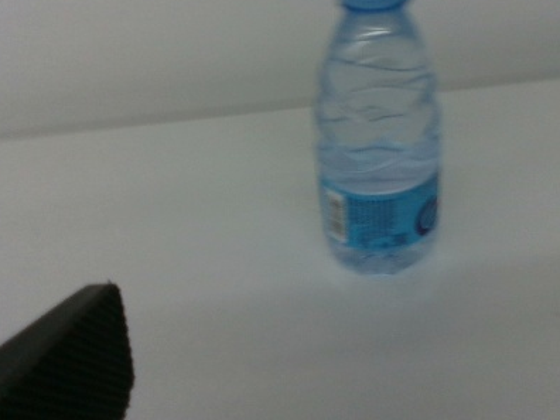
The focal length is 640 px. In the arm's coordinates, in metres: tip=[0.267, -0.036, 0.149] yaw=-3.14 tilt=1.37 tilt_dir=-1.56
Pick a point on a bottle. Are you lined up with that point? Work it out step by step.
Bottle: pixel (399, 184)
Spot straight below the gripper: below the picture
Offset right in the picture ~ 0.020 m
Offset up in the picture ~ 0.170 m
Picture right, in the arm's axes = (cos(yaw), sin(yaw)) = (cos(-3.14), sin(-3.14)) = (-1.000, -0.002)
Picture up, in the arm's axes = (-sin(yaw), cos(yaw)) = (0.002, -1.000)
Move = offset right * picture right + offset up * picture up = 0.020 * (-1.000, -0.002) + 0.170 * (0.002, -1.000) = (-0.020, -0.170) m
Target = tip + move = (0.267, -0.036) + (-0.020, -0.170) = (0.247, -0.206) m
Distance to move = sqrt((-0.020)**2 + (-0.170)**2) = 0.171 m
Lined up (within 0.02 m)? 0.171 >= 0.02, so no
